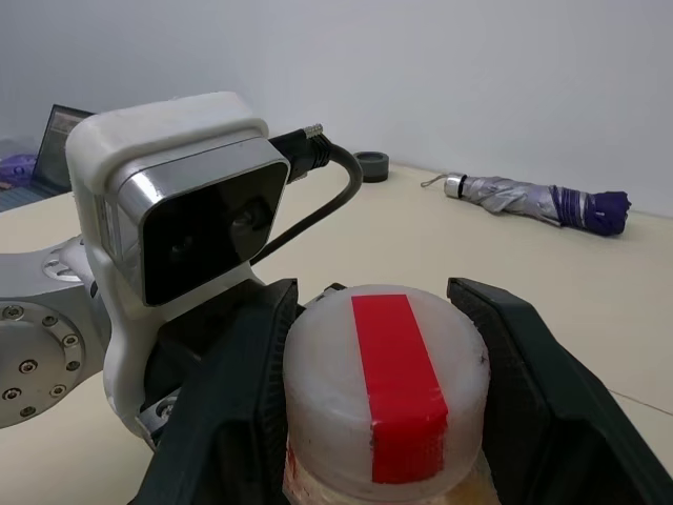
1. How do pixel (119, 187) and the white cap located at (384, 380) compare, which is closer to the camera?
the white cap located at (384, 380)
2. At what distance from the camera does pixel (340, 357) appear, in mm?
75 mm
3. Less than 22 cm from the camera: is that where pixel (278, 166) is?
yes
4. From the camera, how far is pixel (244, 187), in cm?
10.7 cm
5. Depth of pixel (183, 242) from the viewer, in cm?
10.5 cm
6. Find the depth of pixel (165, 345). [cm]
13.5 cm
